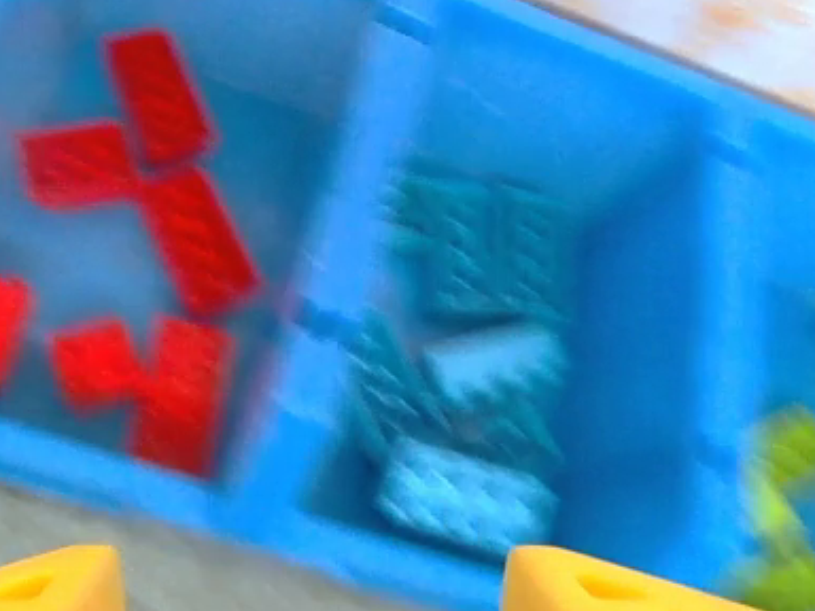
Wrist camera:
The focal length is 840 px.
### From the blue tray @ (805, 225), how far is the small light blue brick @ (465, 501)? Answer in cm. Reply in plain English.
It comes to 23.4 centimeters.

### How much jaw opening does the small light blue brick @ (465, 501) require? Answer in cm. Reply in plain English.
I'd put it at 3.4 centimeters.

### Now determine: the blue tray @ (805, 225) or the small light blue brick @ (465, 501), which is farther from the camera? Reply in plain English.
The blue tray is deeper.

